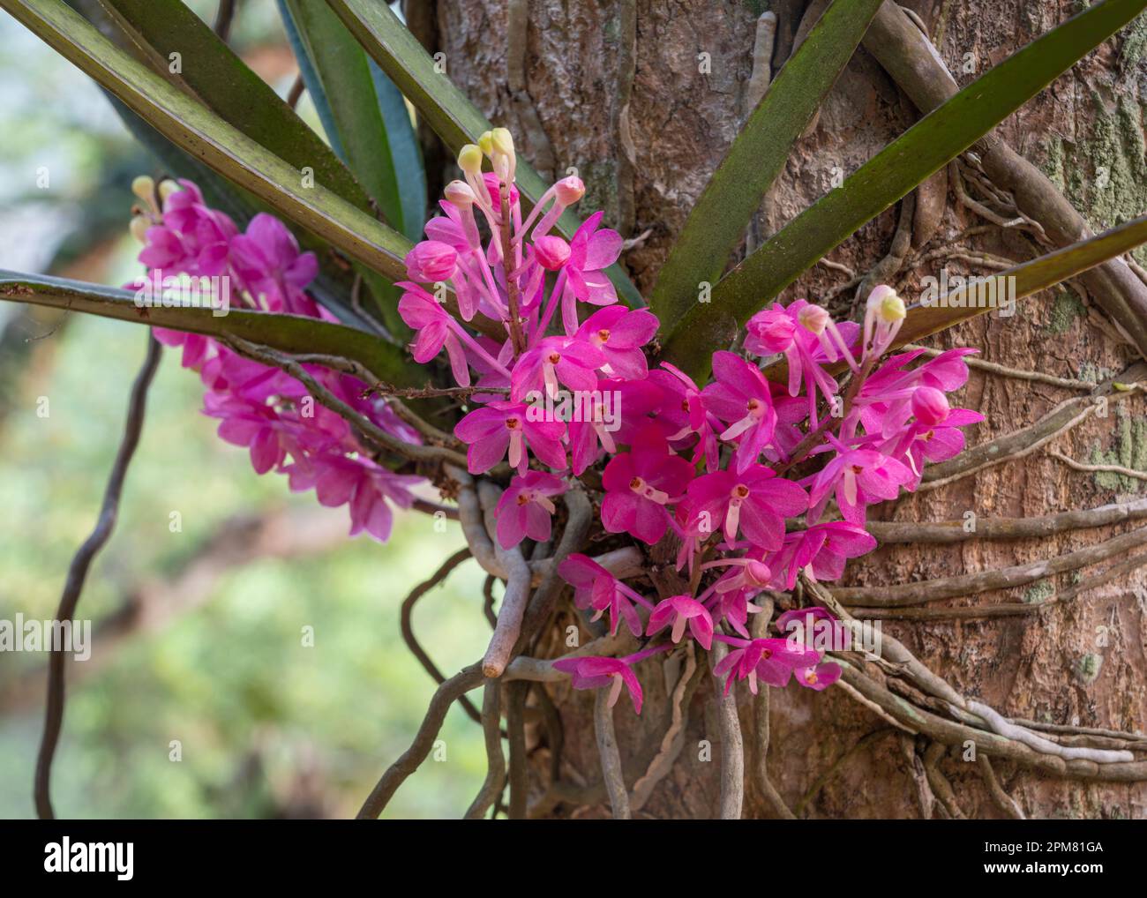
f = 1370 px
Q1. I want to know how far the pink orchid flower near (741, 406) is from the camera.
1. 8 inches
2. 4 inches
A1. 1. 8 inches

